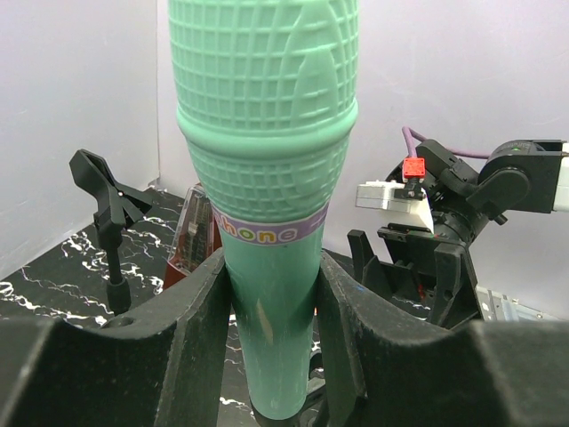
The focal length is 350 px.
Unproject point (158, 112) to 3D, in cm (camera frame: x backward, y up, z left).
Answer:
(-77.6, 23.2, 26.7)

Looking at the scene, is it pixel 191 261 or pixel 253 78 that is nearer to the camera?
pixel 253 78

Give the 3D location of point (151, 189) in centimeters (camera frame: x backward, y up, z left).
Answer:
(-82.9, 6.5, 30.1)

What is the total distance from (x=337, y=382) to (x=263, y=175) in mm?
56

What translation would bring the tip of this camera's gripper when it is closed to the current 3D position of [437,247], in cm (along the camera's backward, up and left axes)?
(-16.4, -1.0, -14.7)

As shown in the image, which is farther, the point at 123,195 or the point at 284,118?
the point at 123,195

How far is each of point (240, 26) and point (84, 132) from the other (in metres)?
0.653

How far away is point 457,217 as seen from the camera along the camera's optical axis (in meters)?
0.377

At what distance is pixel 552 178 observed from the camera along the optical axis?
314 millimetres

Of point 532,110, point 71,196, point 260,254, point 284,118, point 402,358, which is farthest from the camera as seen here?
point 71,196

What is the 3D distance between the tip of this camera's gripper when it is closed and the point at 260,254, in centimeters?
4.7

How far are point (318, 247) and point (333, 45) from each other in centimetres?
6.3

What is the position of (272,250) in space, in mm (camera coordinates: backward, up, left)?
(-102, -10, 2)

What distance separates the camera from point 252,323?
4.94 inches

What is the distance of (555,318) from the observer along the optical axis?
0.667 metres

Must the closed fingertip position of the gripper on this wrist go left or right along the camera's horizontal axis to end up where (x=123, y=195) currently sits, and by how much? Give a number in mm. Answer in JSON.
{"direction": "left", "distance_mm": 139}

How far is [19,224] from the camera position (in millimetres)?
547

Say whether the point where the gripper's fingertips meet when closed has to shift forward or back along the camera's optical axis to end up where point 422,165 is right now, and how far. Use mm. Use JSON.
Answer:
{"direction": "forward", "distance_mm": 183}

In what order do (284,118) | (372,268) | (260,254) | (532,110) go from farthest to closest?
(532,110) → (372,268) → (260,254) → (284,118)

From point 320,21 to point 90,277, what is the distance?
0.616 meters

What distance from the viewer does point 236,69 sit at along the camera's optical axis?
0.217ft

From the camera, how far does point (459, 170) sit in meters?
0.383

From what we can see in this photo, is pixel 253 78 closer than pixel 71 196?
Yes

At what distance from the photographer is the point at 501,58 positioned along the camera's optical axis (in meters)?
0.503

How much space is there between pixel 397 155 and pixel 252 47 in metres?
0.609

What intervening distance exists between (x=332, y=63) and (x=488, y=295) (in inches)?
30.19

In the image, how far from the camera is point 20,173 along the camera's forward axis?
1.720 feet
